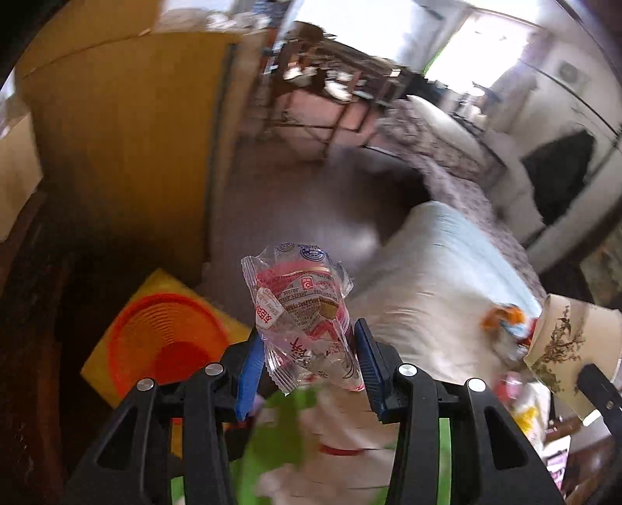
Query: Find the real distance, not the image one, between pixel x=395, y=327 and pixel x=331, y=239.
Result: 79.6cm
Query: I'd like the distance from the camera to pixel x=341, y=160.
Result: 149.6cm
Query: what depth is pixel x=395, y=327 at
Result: 27.4cm
